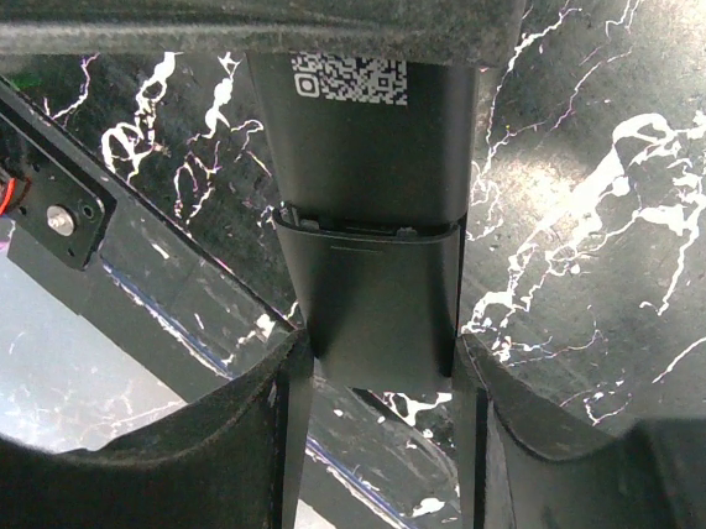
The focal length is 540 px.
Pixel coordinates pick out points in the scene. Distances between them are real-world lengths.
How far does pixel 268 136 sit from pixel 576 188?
16.8 cm

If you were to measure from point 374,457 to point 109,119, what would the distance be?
0.259 m

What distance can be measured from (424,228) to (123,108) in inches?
10.02

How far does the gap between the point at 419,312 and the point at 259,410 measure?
0.154ft

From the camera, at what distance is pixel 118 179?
1.098 feet

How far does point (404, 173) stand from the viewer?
96 millimetres

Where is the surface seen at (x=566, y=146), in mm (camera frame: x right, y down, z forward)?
(90, -50, 218)

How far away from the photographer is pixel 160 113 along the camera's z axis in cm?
29.7

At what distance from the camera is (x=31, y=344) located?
45.2cm

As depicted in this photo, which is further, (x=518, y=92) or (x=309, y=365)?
(x=518, y=92)

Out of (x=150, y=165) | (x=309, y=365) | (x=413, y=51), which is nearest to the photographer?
(x=413, y=51)

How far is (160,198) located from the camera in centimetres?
32.4

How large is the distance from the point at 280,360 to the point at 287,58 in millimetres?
63

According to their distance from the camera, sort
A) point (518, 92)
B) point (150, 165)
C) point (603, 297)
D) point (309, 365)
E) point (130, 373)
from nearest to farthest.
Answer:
point (309, 365) → point (518, 92) → point (603, 297) → point (150, 165) → point (130, 373)

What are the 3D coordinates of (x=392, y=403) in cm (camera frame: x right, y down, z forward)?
(2.5, 8.5, 32.4)

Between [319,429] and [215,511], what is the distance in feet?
1.006

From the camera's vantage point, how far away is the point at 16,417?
51.7cm

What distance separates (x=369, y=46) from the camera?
7.1 cm

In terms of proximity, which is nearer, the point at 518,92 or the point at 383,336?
the point at 383,336

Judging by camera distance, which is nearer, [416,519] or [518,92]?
[518,92]

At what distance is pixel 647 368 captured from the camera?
246 millimetres

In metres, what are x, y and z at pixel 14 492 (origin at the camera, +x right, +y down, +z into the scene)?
(-0.023, 0.016, 0.039)

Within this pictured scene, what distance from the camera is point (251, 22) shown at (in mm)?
71
